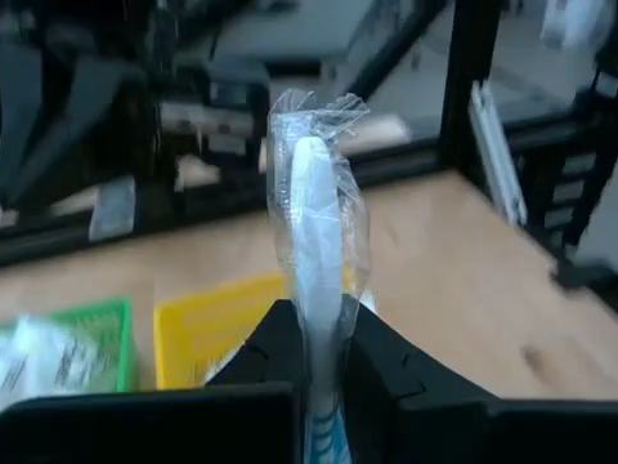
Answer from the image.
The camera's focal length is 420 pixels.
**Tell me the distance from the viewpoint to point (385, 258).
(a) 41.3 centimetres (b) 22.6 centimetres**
a

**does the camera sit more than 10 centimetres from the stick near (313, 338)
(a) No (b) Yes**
a

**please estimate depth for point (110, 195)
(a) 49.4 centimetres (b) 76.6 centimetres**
a

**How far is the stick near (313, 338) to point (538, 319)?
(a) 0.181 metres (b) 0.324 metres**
b

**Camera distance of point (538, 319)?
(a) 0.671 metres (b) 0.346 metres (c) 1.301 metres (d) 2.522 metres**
b

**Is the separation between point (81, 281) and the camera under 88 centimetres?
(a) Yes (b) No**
a

